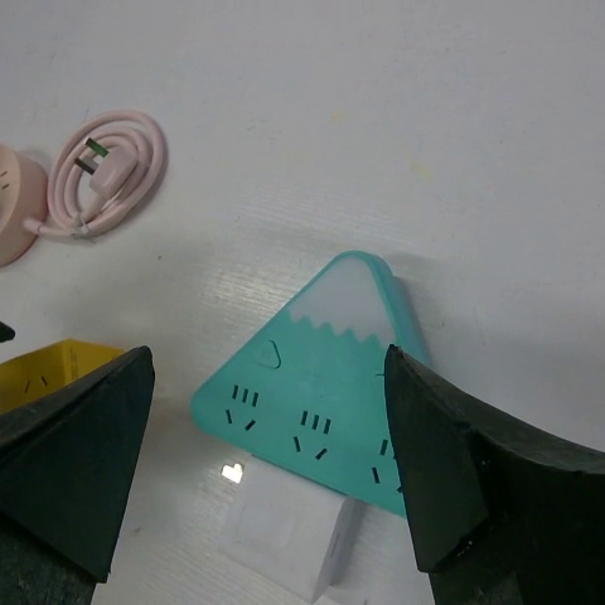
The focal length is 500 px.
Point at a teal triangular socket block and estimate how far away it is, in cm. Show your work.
Location: (296, 397)
Endpoints: (292, 471), (382, 260)
Size in the image = sqrt((382 - 292)^2 + (471 - 260)^2) = 229 px
True size ≈ 11.5 cm
Depth = focal length * true size / size in the image = 500 * 11.5 / 229 = 25.1 cm
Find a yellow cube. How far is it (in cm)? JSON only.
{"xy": [44, 371], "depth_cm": 29.0}
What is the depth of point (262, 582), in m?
0.27
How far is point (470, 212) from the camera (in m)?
0.27
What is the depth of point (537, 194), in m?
0.26
